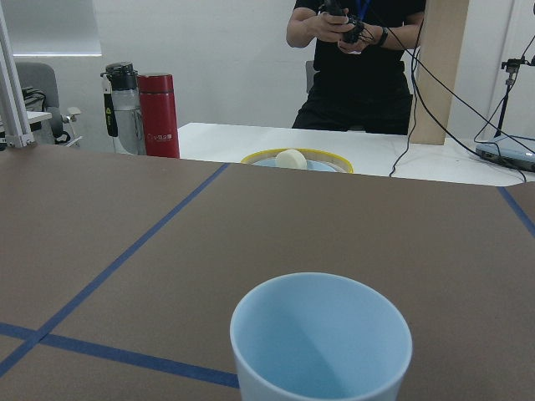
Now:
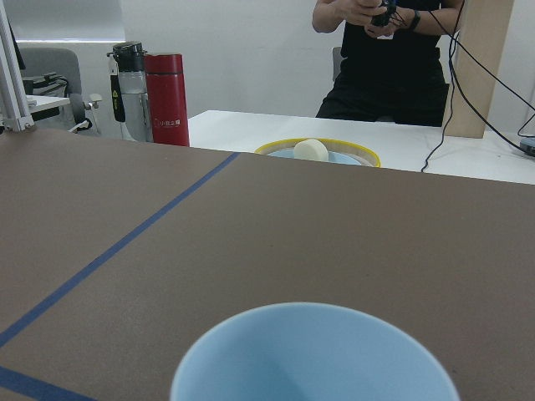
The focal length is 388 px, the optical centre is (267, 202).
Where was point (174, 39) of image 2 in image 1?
[150, 53]
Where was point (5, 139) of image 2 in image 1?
[8, 155]
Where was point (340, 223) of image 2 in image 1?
[322, 220]
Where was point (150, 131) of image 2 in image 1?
[142, 145]
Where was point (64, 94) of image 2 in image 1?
[42, 108]
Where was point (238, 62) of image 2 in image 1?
[214, 74]
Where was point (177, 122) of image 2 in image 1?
[169, 136]
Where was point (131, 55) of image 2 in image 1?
[123, 75]
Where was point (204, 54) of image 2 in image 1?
[180, 67]
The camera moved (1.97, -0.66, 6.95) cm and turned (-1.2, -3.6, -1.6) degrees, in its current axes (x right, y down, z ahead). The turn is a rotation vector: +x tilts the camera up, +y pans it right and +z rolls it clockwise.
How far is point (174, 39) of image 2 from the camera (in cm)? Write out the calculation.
In image 1: (150, 53)
Lens distortion: small
Without the rotation = (150, 53) rotated by (1.2, 3.6, 1.6) degrees = (180, 43)
Parallax in x = 180 − 174 = 6 px, too small to triangulate
Depth ≈ 243.3 cm
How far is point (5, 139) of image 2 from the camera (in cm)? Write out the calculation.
In image 1: (8, 155)
Lens distortion: small
Without the rotation = (8, 155) rotated by (1.2, 3.6, 1.6) degrees = (43, 142)
Parallax in x = 43 − 5 = 38 px
Pixels from centre = 43 − 267 = -224 px
Depth = (focal length × move right − pixels from centre × move ahead) / parallax = (388 × 1.97 − (-224) × 6.95) / 38 = (764.36 − (-1556.8)) / 38 = 2321.16 / 38 = 61.1 cm
